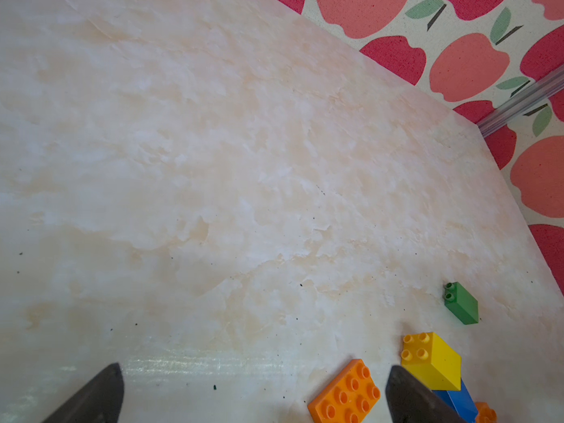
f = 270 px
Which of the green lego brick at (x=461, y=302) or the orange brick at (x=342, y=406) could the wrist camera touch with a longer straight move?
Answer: The green lego brick.
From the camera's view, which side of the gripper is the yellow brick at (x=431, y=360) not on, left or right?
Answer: Left.
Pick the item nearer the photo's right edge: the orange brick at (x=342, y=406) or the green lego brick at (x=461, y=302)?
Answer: The green lego brick.
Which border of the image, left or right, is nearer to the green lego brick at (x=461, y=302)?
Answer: Right.
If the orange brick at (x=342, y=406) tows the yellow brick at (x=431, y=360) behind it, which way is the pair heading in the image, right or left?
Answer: Left.
